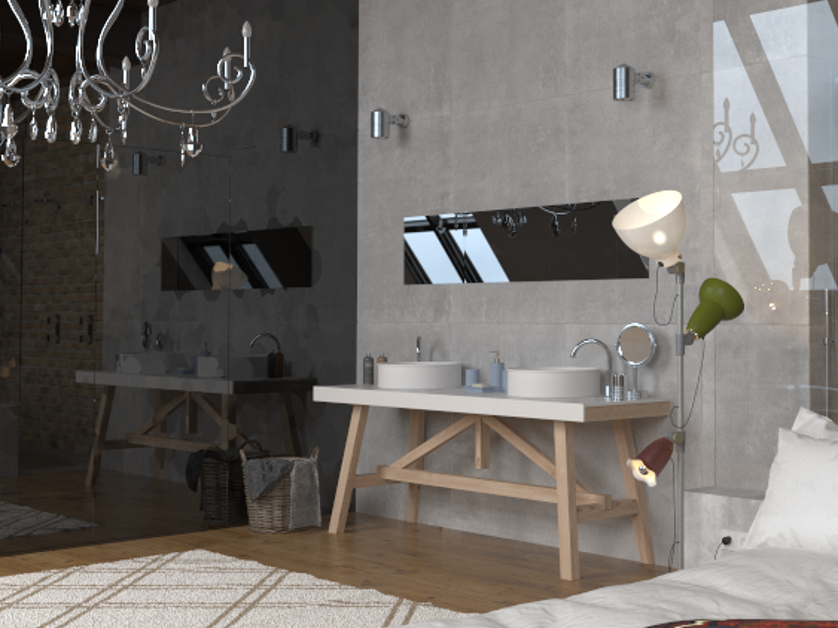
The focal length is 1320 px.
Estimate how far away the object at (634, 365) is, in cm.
602.5
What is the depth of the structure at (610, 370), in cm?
616.1
